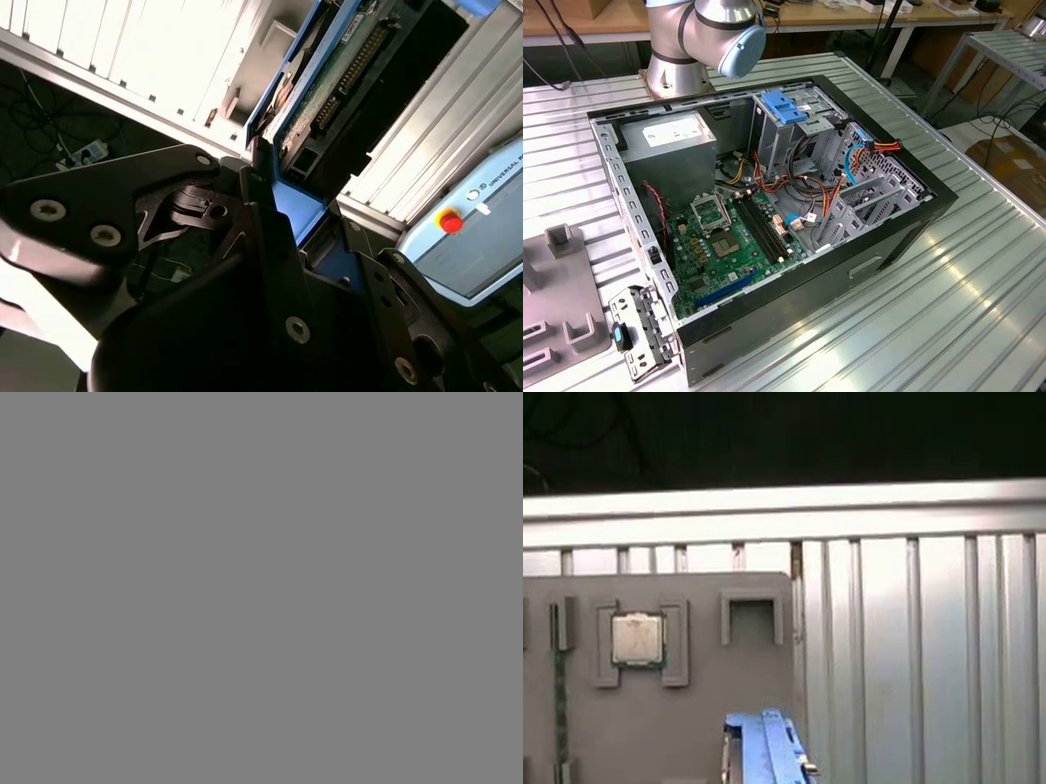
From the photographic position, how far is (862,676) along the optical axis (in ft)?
1.497

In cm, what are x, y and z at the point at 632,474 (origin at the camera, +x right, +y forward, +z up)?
(-29.6, 126.5, 22.2)

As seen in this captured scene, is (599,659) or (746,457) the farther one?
(746,457)

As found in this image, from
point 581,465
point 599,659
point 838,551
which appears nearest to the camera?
point 599,659

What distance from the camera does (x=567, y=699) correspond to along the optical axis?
43.3 centimetres

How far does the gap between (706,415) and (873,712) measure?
37.11 inches

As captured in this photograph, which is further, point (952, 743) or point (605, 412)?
point (605, 412)

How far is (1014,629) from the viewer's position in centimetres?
46.1

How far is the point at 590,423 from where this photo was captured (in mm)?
1264

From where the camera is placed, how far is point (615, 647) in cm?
42.6

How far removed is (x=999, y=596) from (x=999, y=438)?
925 millimetres

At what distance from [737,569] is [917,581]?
0.124 m

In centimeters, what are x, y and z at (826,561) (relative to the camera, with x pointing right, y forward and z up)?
(2.8, 45.7, 1.8)

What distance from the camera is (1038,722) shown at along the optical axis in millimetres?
460

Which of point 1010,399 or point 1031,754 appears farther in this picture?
point 1010,399

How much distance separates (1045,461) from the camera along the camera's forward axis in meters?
1.303

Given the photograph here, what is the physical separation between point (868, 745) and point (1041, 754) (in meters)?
0.120

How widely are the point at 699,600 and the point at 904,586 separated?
14.1 centimetres

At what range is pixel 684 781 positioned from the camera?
17.18 inches

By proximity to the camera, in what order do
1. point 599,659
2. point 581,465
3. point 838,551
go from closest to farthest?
1. point 599,659
2. point 838,551
3. point 581,465

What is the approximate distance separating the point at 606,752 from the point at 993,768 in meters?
0.267

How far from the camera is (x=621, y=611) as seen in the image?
0.431m

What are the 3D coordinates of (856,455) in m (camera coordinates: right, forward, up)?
(0.135, 1.284, 0.253)
